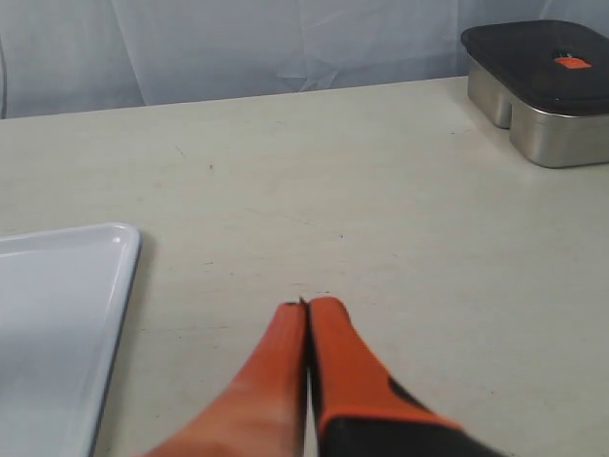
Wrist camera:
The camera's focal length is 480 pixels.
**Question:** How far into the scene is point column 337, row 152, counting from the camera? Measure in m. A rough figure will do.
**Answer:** 0.53 meters

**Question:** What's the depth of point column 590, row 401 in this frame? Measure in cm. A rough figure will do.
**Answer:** 28 centimeters

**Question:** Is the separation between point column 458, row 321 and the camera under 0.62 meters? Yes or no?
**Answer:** yes

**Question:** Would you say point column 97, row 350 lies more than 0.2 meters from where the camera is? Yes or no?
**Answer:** yes

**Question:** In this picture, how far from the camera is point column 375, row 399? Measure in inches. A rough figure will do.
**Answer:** 3 inches

